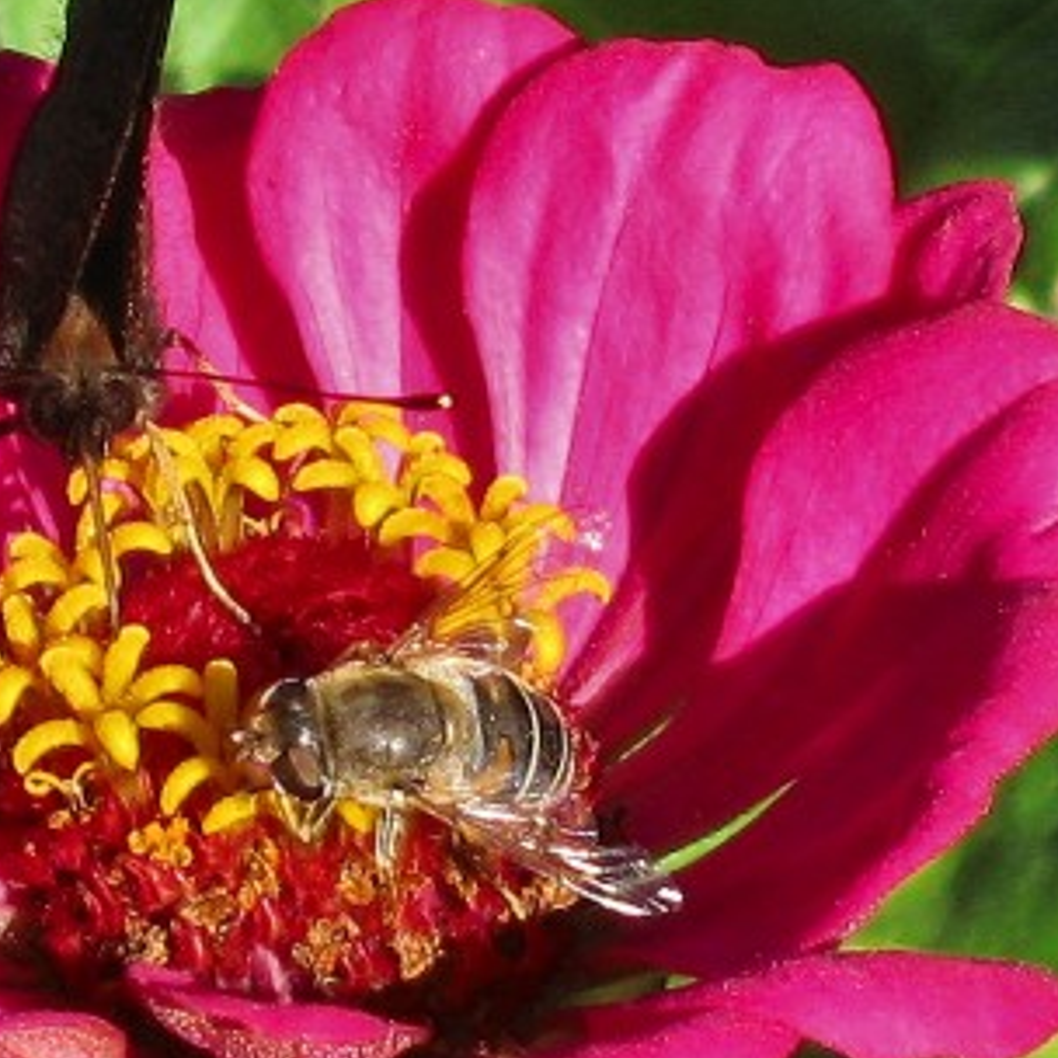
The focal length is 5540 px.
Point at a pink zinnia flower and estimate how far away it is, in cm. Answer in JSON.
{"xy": [95, 770], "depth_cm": 19.9}
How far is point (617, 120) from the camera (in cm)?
19.5
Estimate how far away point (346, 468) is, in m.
0.204
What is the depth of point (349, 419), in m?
0.205
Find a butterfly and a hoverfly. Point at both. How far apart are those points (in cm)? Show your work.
Butterfly: at (85, 123), depth ~ 17.9 cm
Hoverfly: at (447, 756), depth ~ 18.9 cm
Offset across the image ~ 2.5 cm
Depth offset = 18.9 - 17.9 = 1.0 cm
Straight-line distance = sqrt(offset across the image**2 + depth offset**2) = sqrt(2.5**2 + 1.0**2) = 2.7 cm
